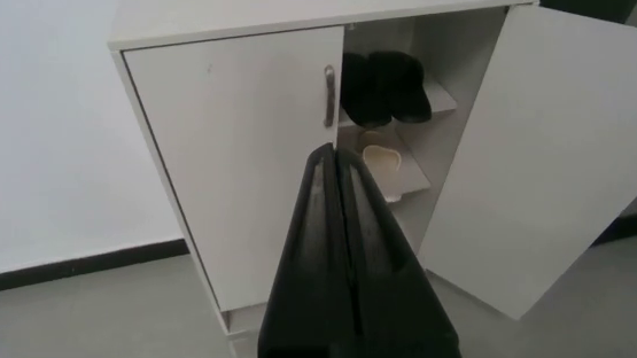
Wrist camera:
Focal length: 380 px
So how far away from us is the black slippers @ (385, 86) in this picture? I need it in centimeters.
66.3cm.
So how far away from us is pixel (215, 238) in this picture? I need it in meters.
0.632m.
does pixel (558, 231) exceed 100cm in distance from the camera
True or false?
False.
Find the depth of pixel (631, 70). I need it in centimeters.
45.5cm.
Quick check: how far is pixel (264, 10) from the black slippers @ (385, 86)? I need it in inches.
12.1in.
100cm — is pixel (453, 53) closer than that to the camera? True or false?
True.
